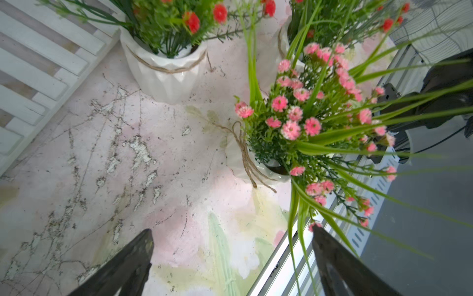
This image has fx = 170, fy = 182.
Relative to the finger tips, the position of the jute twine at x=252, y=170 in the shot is higher.
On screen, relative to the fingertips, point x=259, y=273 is lower.
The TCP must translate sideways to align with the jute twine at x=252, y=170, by 0.020 meters to the right.
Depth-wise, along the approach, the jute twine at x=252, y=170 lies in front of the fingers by 0.084 meters.
